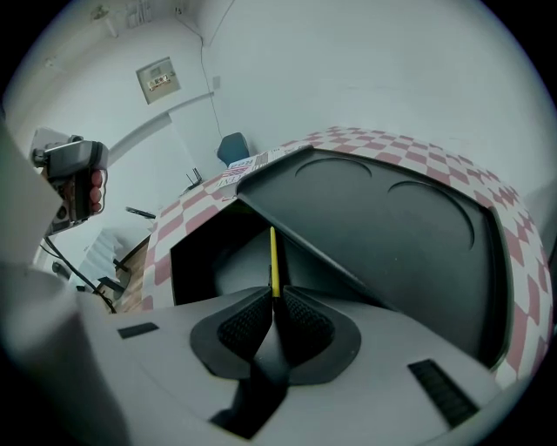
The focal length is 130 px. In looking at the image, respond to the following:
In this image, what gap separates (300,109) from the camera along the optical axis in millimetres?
684

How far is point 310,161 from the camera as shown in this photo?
0.168 m

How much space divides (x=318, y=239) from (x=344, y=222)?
2.5 centimetres

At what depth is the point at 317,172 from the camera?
148 millimetres

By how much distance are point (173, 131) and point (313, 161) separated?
200.9cm

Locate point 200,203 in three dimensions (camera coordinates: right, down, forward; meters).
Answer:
(-0.220, -0.046, 0.336)

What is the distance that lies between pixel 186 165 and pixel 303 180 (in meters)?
2.009

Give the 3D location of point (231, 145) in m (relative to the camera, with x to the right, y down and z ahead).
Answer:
(-0.512, -0.810, 1.284)

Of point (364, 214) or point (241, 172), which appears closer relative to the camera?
point (364, 214)

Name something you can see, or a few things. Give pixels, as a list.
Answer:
- yellow stick (274, 260)
- side facing me (392, 226)

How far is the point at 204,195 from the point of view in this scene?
0.369 m

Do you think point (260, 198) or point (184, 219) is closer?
point (260, 198)

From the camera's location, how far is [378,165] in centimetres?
12.6

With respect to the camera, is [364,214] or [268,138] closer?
[364,214]

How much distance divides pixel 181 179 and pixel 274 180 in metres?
2.021

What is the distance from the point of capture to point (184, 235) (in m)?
0.248

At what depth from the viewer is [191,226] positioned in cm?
26.6

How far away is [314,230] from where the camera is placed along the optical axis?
96 millimetres
